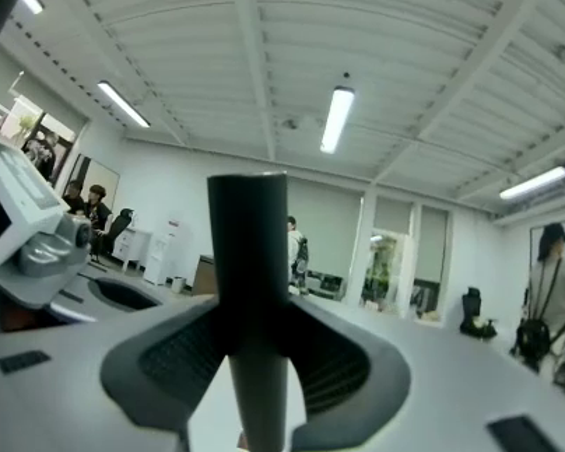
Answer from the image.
From the point at (402, 93), how far is the point at (350, 284)? (Unit: cm) Format: JSON
Answer: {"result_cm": 291}
what is distance between the point at (162, 245) and the point at (431, 114)
(Unit: cm) Format: JSON
Answer: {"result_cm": 408}
Check which of the point at (162, 245) and the point at (431, 114) is farther from the camera. Format: JSON
Answer: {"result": "point at (162, 245)"}
Work out how far the point at (350, 284) is from the camera's viewpoint. (Unit: cm) Format: JSON
Answer: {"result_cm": 354}
Tell me how far into the scene the point at (241, 142) sits, measured from the camera. (Unit: cm) Format: JSON
Answer: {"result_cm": 356}
Are the camera and the point at (393, 256) separated by more than 280 cm? Format: JSON
Answer: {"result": true}
